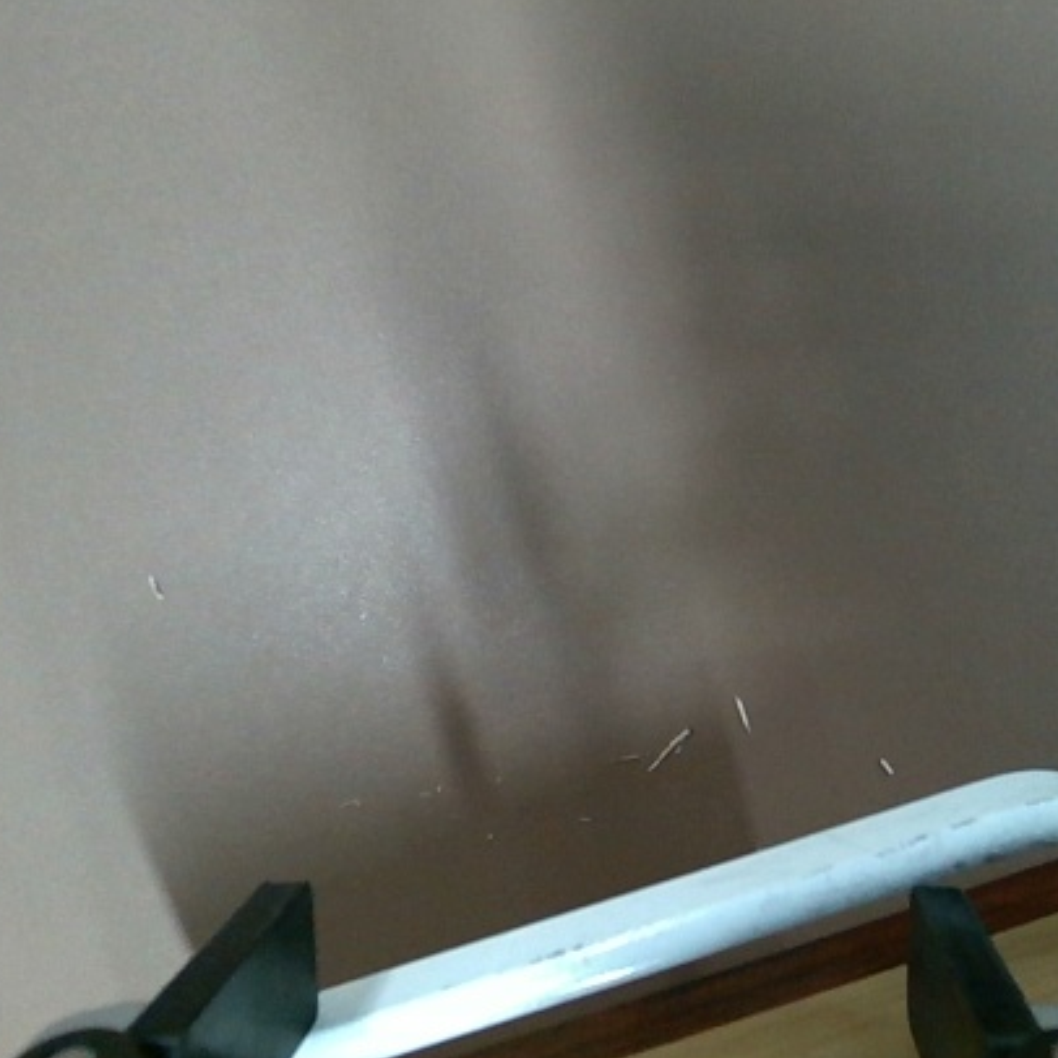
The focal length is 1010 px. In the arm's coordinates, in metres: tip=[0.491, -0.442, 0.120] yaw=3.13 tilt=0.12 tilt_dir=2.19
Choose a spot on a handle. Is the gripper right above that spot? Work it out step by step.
Handle: at (376, 1017)
Going straight down, the gripper lands at: (614, 914)
Error right in the image ≈ -0.035 m
Error up in the image ≈ -0.004 m
Image right, in the arm's axes = (cos(yaw), sin(yaw)) = (cos(3.13), sin(3.13)) = (-1.000, 0.012)
Image up, in the arm's axes = (-sin(yaw), cos(yaw)) = (-0.012, -1.000)
Move = error right × image right + error up × image up = -0.035 × (-1.000, 0.012) + (-0.004) × (-0.012, -1.000) = (0.035, 0.004) m
Goal = tip + move = (0.491, -0.442) + (0.035, 0.004) = (0.526, -0.438) m
Length of the move = √(0.035² + 0.004²) = 0.035 m
Lined up (within 0.02 m)? 0.035 ≥ 0.02, so no
